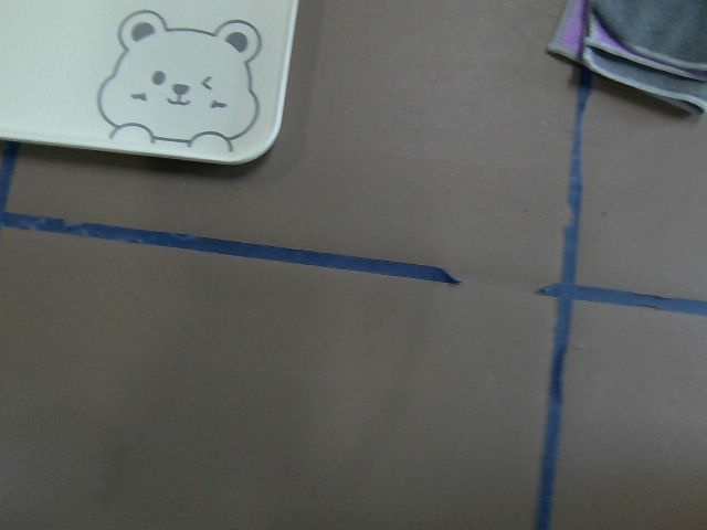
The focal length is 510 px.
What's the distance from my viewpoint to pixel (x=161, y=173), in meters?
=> 0.358 meters from the camera.
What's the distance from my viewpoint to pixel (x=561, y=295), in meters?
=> 0.350 meters from the camera.
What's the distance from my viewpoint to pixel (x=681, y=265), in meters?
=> 0.354 meters from the camera.
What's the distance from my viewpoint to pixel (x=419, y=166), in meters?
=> 0.361 meters from the camera.
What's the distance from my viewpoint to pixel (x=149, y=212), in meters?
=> 0.354 meters from the camera.
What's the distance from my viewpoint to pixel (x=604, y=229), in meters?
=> 0.357 meters from the camera.
